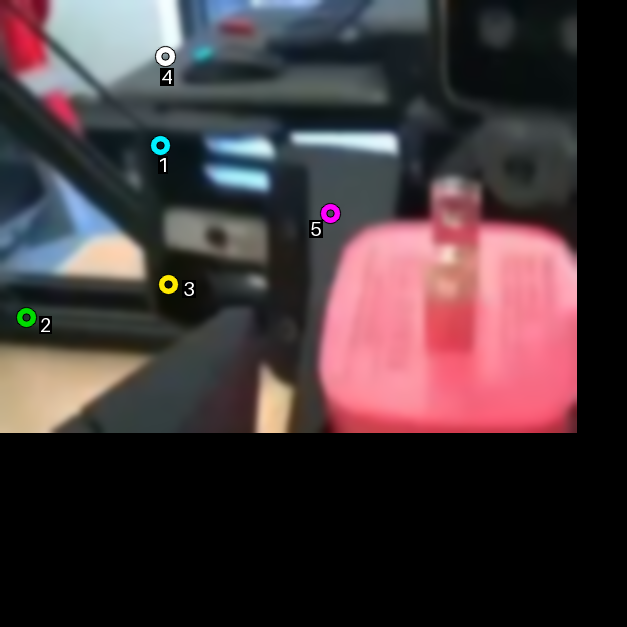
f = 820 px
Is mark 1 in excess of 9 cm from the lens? Yes.
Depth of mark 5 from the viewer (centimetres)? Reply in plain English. Mark 5 sits 16.1 cm from the camera.
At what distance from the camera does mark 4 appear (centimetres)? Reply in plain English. The estimated depth of mark 4 from the camera is 113.1 cm.
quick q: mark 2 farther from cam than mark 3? Yes.
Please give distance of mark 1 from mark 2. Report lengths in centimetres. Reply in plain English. Measured in 3D, the distance from mark 1 to mark 2 is 42.7 cm.
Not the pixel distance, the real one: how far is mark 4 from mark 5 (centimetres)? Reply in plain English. The distance from mark 4 to mark 5 is 100.9 cm.
